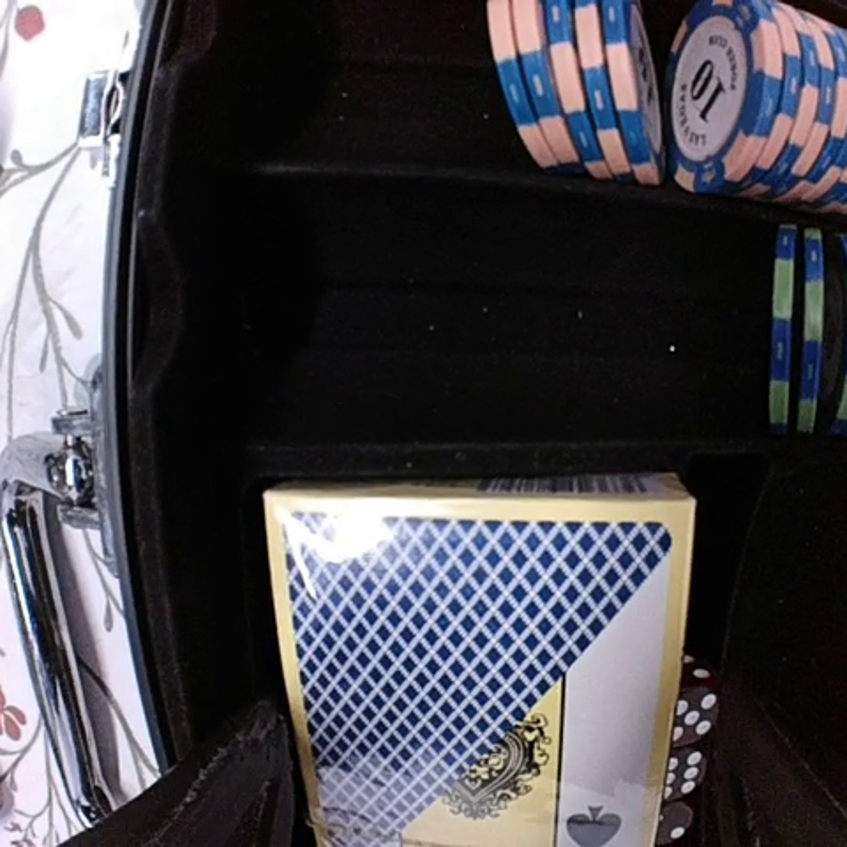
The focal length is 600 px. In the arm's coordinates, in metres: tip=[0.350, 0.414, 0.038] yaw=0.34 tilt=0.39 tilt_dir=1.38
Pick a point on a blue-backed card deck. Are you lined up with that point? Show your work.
Blue-backed card deck: pixel (475, 689)
Where the gripper would land: (503, 727)
Offset right in the picture ≈ -0.005 m
Offset up in the picture ≈ 0.012 m
Picture right, in the arm's axes = (cos(yaw), sin(yaw)) = (cos(0.34), sin(0.34)) = (0.943, 0.333)
Picture up, in the arm's axes = (-sin(yaw), cos(yaw)) = (-0.333, 0.943)
Move = offset right × picture right + offset up × picture up = -0.005 × (0.943, 0.333) + 0.012 × (-0.333, 0.943) = (-0.009, 0.010) m
New position = tip + move = (0.350, 0.414) + (-0.009, 0.010) = (0.341, 0.424) m
Distance to move = √((-0.009)² + 0.010²) = 0.013 m
Lined up (within 0.02 m)? 0.013 < 0.02, so yes
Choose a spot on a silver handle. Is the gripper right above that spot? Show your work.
Silver handle: pixel (43, 600)
Where the gripper would land: (503, 727)
Offset right in the picture ≈ -0.090 m
Offset up in the picture ≈ 0.018 m
Picture right, in the arm's axes = (cos(yaw), sin(yaw)) = (cos(0.34), sin(0.34)) = (0.943, 0.333)
Picture up, in the arm's axes = (-sin(yaw), cos(yaw)) = (-0.333, 0.943)
Move = offset right × picture right + offset up × picture up = -0.090 × (0.943, 0.333) + 0.018 × (-0.333, 0.943) = (-0.091, -0.013) m
New position = tip + move = (0.350, 0.414) + (-0.091, -0.013) = (0.259, 0.401) m
Distance to move = √((-0.091)² + (-0.013)²) = 0.092 m
Lined up (within 0.02 m)? 0.092 ≥ 0.02, so no
